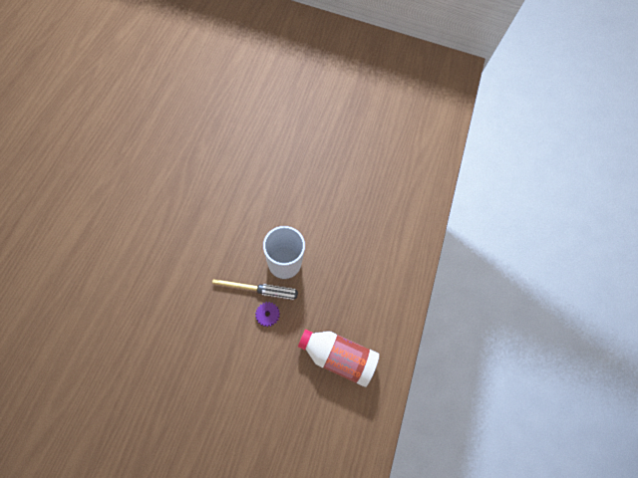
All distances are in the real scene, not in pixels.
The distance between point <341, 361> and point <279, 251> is 223 millimeters.
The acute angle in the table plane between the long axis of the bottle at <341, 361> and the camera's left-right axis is 24°.
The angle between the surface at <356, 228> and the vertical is 90°.
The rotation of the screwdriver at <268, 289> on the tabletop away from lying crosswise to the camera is 8°.
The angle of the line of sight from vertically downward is 22°.
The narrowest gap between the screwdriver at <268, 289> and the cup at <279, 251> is 17 millimeters.
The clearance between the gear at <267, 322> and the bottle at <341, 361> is 49 millimeters.
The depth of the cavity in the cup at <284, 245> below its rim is 88 millimeters.
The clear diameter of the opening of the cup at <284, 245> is 59 millimeters.
